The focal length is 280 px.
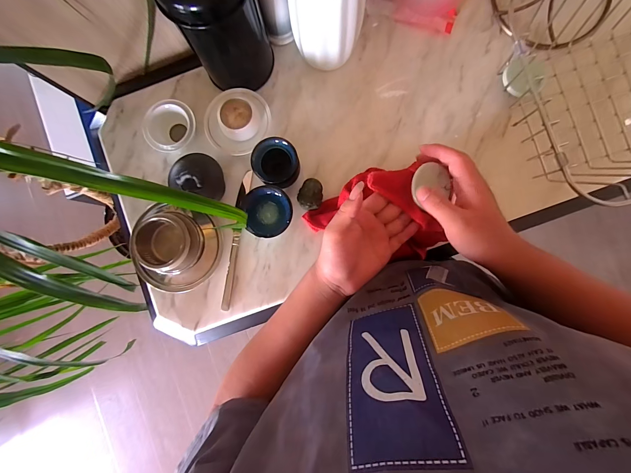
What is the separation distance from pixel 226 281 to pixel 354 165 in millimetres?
255

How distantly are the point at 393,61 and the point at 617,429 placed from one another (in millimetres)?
452

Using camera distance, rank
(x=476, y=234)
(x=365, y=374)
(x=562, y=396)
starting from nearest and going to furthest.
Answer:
(x=562, y=396), (x=365, y=374), (x=476, y=234)

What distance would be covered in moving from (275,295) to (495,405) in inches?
11.76

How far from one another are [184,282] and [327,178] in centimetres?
26.6

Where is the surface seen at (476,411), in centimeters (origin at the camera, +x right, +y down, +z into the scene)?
(9.6, 10.5, 16.9)

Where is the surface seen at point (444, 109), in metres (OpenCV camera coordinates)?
(0.188, -0.185, 0.411)

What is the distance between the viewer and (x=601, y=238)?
1.298 meters

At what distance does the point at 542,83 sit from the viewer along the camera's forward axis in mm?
389

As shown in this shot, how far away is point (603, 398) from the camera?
0.151 metres

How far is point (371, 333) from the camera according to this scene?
25.3cm

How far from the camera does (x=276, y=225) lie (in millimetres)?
391

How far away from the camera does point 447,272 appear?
1.058 ft

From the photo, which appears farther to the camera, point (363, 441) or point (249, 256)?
point (249, 256)

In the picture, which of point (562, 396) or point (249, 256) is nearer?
point (562, 396)

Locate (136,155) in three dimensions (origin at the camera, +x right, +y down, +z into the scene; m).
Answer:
(-0.275, -0.124, 0.432)

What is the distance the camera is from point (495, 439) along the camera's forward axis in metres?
0.154

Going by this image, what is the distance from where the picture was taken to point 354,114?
0.415 meters

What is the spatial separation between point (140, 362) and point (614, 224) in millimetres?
2312

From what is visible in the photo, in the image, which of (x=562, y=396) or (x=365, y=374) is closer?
(x=562, y=396)

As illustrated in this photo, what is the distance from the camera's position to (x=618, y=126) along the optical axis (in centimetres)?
38.5

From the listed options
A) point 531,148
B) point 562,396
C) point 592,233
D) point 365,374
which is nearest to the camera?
point 562,396

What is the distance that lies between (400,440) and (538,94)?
1.542 feet
